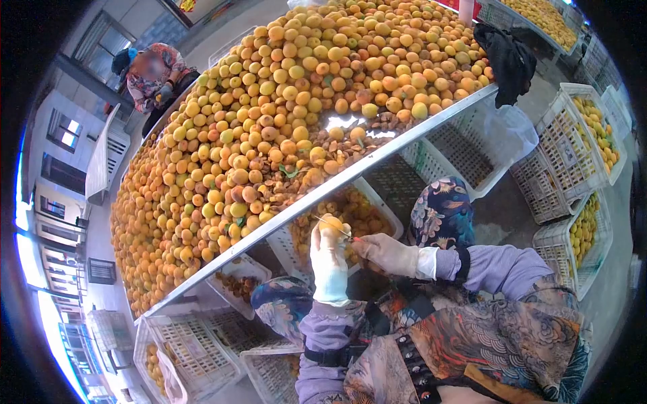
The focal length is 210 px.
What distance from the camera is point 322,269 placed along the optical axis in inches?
13.41

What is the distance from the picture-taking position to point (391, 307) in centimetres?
36.7

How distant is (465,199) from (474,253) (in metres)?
0.123

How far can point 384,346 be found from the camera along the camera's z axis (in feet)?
0.825

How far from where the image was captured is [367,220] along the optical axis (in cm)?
66.4

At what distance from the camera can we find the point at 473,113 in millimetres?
650

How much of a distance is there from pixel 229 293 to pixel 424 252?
3.098 ft

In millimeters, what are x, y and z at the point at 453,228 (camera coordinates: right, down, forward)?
(242, 44, 362)

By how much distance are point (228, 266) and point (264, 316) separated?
0.697 meters

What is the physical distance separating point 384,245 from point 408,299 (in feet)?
0.494

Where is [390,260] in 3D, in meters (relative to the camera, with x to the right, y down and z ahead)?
(0.093, 0.086, 0.313)

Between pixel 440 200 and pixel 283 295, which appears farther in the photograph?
pixel 283 295

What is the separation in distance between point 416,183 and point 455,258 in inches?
23.59

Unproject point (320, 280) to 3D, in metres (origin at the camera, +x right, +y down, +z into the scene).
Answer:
(-0.020, 0.126, 0.337)

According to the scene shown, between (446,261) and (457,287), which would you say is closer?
(446,261)

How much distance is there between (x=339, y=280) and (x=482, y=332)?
24.9 centimetres

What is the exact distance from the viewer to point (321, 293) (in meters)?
0.332

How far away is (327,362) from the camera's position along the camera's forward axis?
28.9 centimetres

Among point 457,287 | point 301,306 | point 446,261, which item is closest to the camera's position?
point 446,261

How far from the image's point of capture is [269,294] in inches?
16.30

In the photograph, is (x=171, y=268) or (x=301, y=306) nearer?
(x=301, y=306)

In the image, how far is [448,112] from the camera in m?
0.408

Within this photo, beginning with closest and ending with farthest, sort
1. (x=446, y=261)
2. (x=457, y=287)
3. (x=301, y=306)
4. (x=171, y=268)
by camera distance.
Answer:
(x=446, y=261) < (x=457, y=287) < (x=301, y=306) < (x=171, y=268)
